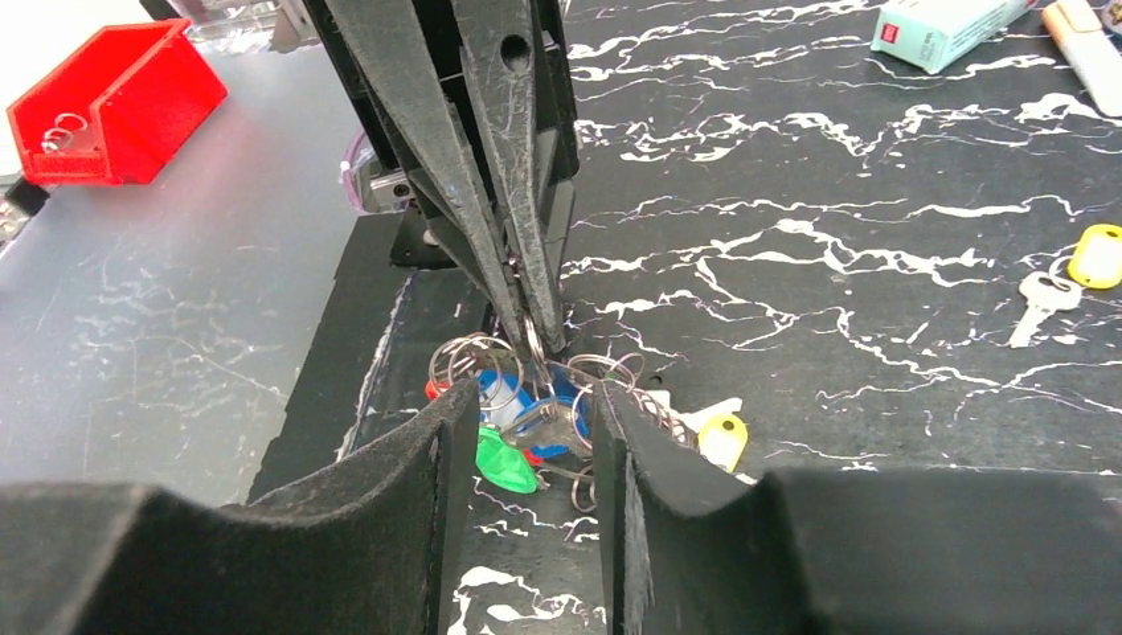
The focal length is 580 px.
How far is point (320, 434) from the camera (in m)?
0.340
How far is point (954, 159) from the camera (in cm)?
36.4
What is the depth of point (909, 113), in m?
0.395
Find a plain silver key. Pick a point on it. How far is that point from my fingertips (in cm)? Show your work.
Where the fingertips would meet: pixel (531, 391), depth ≈ 14.9 cm
Plain silver key: pixel (1053, 294), depth ≈ 29.7 cm
Forward = object depth - fingertip depth = 29.7 - 14.9 = 14.8 cm
Right of the fingertips ≈ 26.5 cm
Down from the fingertips ≈ -3.3 cm
Total distance = sqrt(forward^2 + right^2 + down^2) = sqrt(14.8^2 + 26.5^2 + (-3.3)^2) = 30.5 cm
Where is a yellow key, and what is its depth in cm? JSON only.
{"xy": [1096, 261], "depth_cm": 30.1}
